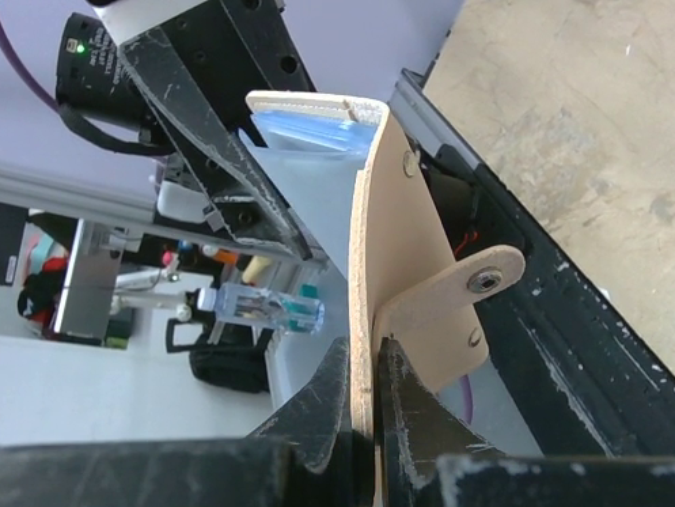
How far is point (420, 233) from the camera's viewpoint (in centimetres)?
14.7

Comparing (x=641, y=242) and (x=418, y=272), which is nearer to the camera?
(x=418, y=272)

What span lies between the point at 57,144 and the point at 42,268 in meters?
2.860

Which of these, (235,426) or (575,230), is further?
(235,426)

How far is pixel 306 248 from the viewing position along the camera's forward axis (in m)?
0.211

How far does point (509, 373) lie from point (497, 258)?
30.8 cm

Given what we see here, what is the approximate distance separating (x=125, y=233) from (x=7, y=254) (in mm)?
233

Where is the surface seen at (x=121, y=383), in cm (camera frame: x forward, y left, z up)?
(286.7, 114.0, -69.3)

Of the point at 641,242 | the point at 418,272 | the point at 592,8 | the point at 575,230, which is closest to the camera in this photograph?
the point at 418,272

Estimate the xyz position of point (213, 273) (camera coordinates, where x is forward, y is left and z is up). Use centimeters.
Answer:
(166.7, 37.6, -6.4)

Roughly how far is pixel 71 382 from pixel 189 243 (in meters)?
1.678

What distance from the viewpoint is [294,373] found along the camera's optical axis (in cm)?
88.2

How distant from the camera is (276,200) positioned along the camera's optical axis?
0.211 m

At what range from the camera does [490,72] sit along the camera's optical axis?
550 millimetres

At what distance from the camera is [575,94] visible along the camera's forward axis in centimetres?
43.1

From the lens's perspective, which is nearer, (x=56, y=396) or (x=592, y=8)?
(x=592, y=8)

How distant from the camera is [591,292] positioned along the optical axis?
371 millimetres

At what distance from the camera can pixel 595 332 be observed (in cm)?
36.0

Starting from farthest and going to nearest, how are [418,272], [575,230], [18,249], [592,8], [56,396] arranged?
[56,396]
[18,249]
[592,8]
[575,230]
[418,272]

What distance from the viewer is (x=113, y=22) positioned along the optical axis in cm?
24.4

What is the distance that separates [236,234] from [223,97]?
2.53 inches

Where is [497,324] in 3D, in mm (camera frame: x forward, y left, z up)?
(450, -138, -61)

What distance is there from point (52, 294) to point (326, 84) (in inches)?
115.57
